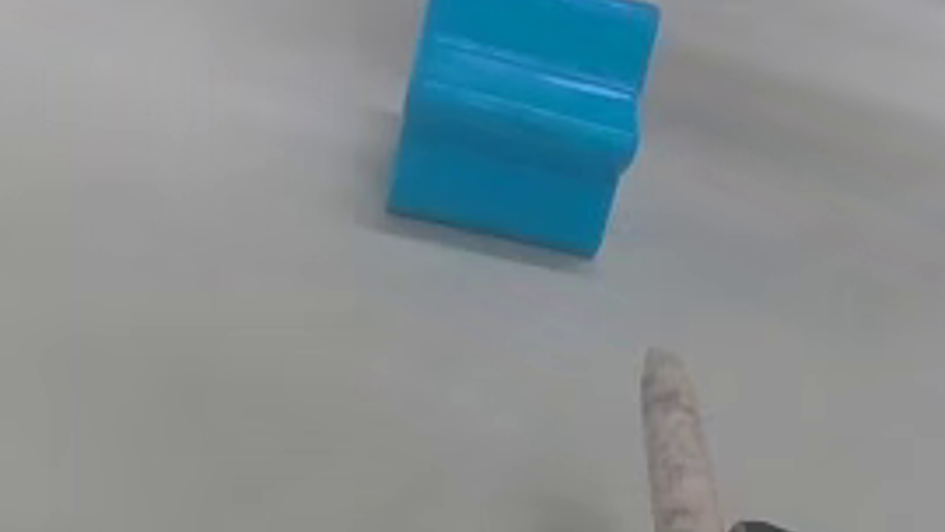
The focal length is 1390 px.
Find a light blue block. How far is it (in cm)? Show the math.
Location: (523, 99)
Edges: (409, 79), (637, 133)
Apparent size = √((637 - 409)² + (133 - 79)²) = 234 px
Actual size ≈ 2.8 cm
Distance from the camera = focal length · actual size / apparent size = 1390 · 2.8 / 234 = 16.6 cm
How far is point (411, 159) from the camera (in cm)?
16.8
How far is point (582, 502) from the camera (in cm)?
13.9
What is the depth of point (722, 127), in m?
0.220
